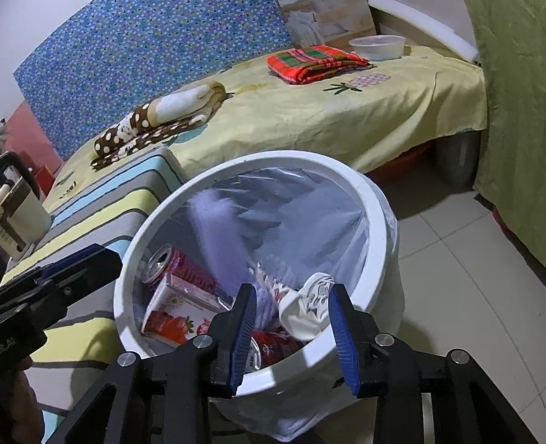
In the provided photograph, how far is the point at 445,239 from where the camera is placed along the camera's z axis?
678mm

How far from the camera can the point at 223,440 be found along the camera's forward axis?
0.882 ft

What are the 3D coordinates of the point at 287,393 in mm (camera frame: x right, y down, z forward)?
(9, 122, 155)

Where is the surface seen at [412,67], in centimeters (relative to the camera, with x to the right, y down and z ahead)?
(41.8, -48.2, 60.6)

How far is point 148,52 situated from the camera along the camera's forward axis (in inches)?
42.36

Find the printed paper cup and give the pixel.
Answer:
(308, 307)

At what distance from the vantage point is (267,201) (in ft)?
1.02

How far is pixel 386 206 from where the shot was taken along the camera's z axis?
179mm

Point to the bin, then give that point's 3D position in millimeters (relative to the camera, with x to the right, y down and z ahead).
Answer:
[379, 219], at (74, -2, 171)

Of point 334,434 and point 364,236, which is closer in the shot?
point 364,236

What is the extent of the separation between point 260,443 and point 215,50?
5.235 ft

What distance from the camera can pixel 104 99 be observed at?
1160 mm

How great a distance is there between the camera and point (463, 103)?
1.641 ft

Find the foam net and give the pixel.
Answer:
[221, 235]

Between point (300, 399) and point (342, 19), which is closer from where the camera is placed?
point (300, 399)

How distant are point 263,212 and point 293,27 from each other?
1210 mm

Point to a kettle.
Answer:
[7, 210]

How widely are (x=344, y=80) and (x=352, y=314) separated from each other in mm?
721

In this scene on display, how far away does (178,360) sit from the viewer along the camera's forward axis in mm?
68

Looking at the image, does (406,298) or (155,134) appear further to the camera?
(155,134)

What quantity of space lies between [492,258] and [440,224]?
0.21 m
